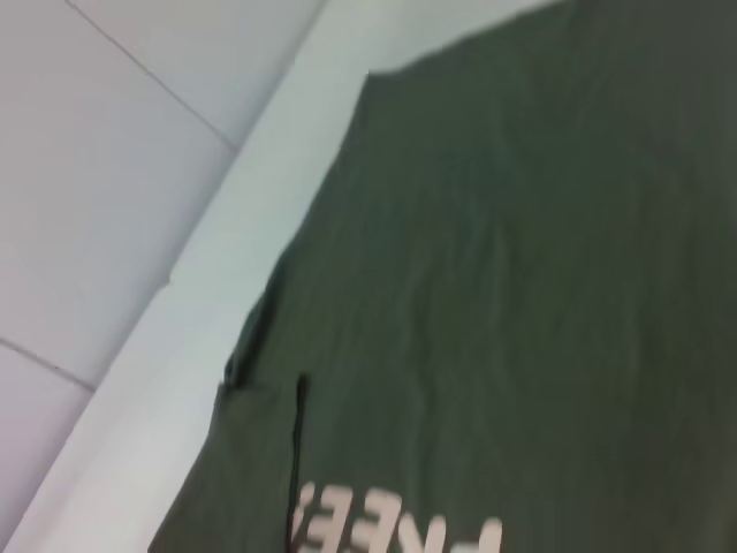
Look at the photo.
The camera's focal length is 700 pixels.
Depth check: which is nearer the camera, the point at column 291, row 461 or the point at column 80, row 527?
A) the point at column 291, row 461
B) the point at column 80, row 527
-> A)
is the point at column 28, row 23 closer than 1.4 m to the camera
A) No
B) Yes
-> B)
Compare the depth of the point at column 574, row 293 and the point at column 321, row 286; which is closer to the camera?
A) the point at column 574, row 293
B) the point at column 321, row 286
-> A)
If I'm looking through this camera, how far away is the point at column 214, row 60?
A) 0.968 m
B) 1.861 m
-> A)
